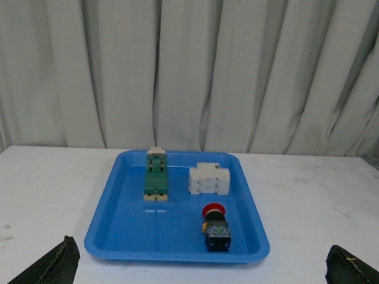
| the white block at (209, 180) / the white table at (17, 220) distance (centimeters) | 35 |
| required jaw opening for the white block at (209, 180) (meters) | 0.08 |
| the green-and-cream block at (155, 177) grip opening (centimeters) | 4 |
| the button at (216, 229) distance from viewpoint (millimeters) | 458 |
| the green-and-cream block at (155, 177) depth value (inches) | 23 |
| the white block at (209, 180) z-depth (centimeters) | 58 |
